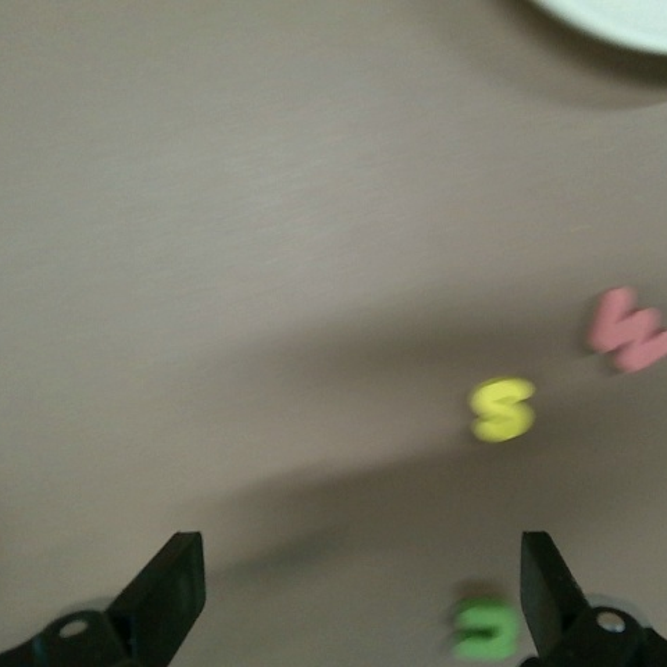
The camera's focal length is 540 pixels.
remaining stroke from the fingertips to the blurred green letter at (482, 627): 6.3 cm.
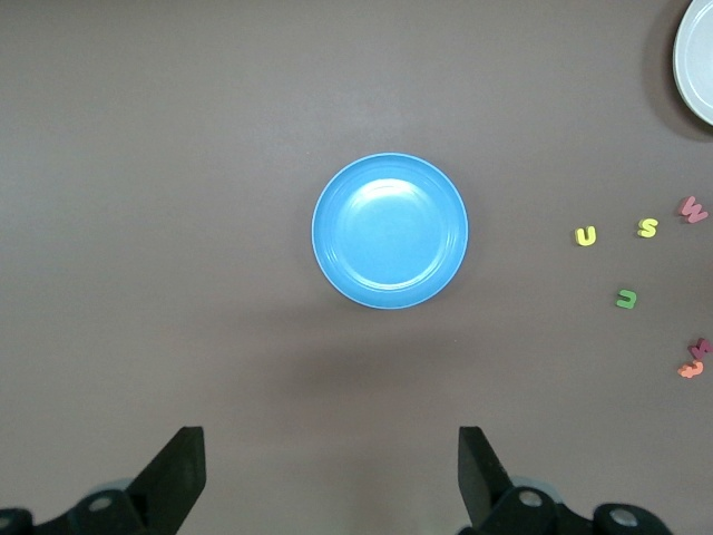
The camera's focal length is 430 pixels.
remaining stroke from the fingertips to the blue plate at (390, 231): 40.8 cm.
